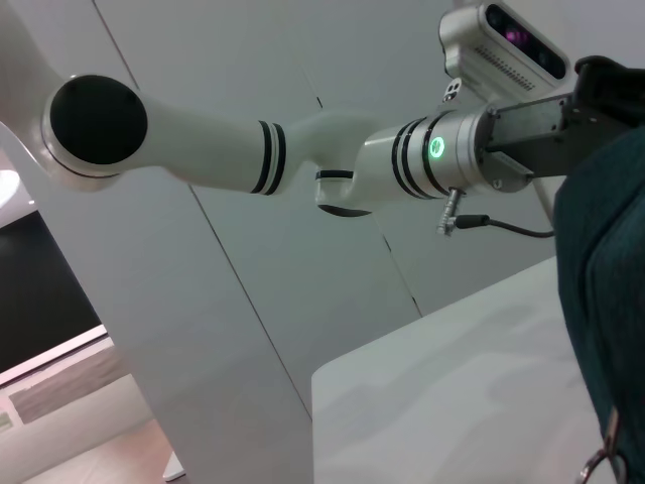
Operator: Range to pixel (467, 67)? (Unit: cm) Roughly is fine. Spell it out.
Robot: Forty-three centimetres.
Operator: Estimate how far from the lens pixel (463, 328) is. (Unit: cm) Roughly is fine. Spell it out.
Robot: Sixty-six centimetres.
Operator: How far away does pixel (501, 238) sit from the point where this was shot? (Unit: cm) Roughly is fine. Spell it out.
Robot: One hundred thirty-one centimetres.
Operator: How distant is pixel (467, 67) from pixel (501, 238)? (Unit: cm) Roughly is fine. Spell it out.
Robot: Ninety-two centimetres.
Operator: What distance is pixel (17, 153) from the camera at? (Unit: cm) Roughly is fine. Spell it out.
Robot: One hundred twenty-nine centimetres.
